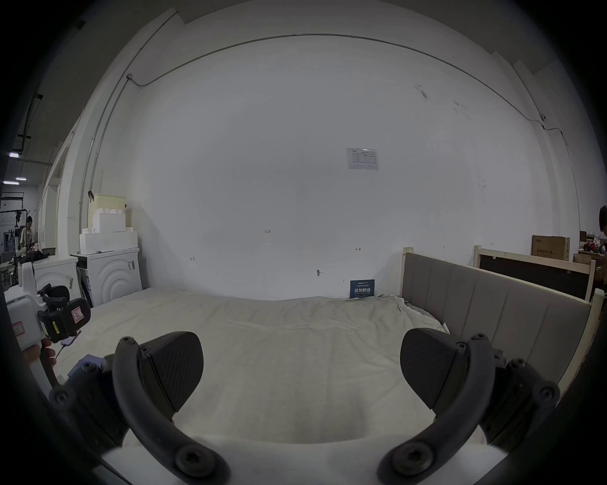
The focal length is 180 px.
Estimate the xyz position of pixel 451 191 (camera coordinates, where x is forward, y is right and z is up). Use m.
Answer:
(1.105, 1.212, 0.422)

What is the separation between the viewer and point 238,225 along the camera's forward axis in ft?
3.944

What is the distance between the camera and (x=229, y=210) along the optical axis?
3.933ft

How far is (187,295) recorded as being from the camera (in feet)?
3.645

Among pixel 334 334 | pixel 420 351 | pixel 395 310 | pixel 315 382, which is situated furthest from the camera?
pixel 395 310

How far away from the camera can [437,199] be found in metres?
1.122

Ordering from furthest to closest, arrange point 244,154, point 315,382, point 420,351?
point 244,154 > point 315,382 > point 420,351

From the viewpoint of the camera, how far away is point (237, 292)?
1.225 m

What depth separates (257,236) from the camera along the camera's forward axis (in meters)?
1.200

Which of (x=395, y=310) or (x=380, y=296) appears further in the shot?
(x=380, y=296)

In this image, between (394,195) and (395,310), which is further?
(394,195)

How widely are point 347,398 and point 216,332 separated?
0.612 metres

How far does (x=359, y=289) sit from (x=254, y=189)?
1.010 meters

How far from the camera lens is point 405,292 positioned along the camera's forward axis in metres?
0.995

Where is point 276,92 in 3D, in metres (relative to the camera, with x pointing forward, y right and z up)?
(1.121, -0.222, 1.238)

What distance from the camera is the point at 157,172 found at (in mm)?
1211

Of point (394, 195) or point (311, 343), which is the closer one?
point (311, 343)

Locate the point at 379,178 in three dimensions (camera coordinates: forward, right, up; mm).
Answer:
(1143, 532, 452)

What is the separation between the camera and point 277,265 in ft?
3.951

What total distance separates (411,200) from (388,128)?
589 mm

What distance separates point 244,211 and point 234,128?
2.282 ft

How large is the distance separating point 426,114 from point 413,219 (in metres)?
1.014

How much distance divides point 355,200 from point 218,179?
0.999 metres
